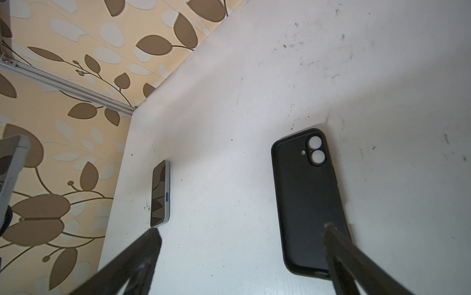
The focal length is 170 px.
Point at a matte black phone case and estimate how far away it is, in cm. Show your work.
Pixel: (308, 196)
Endpoints: (277, 208), (341, 200)
Span in the image = √((341 − 277)² + (208 − 200)²) = 64 px
Actual span ≈ 7.4 cm
Depth = focal length × actual span ÷ span in the image = 170 × 7.4 ÷ 64 = 19.7 cm
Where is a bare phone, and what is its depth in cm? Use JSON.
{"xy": [161, 174], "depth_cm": 43.3}
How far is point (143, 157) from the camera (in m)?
0.575
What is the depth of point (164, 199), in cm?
39.1
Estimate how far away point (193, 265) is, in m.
0.293
